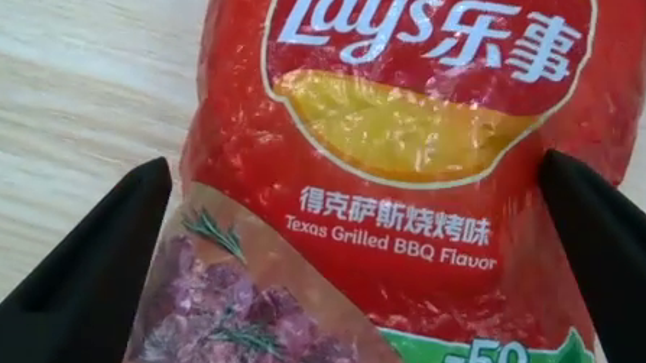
Question: Is point (x=93, y=61) less than 4.7 in away from where the picture was taken?
A) Yes B) No
Answer: B

Question: Checking: how far is point (x=612, y=86) from my camera right now?
A) 9.0 in B) 4.9 in C) 1.4 in D) 2.6 in
Answer: B

Question: Depth to point (x=36, y=42), please.
A) 2.8 in B) 10.3 in C) 6.7 in D) 4.4 in
Answer: C

Question: What's the camera's distance to point (x=273, y=279)?
A) 6.9 in B) 16.1 in C) 4.5 in D) 10.5 in
Answer: C

